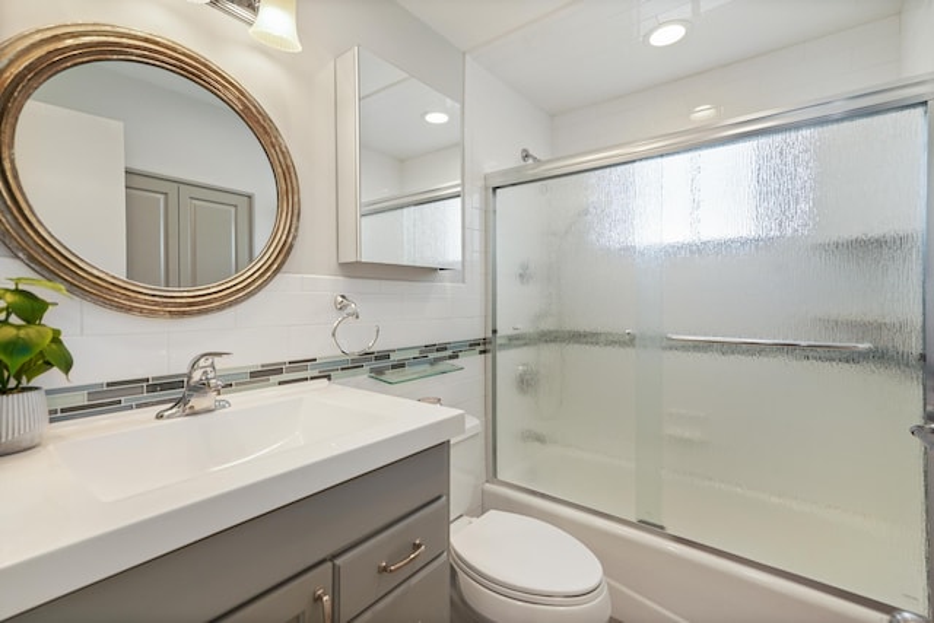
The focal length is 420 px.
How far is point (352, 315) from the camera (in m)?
1.32
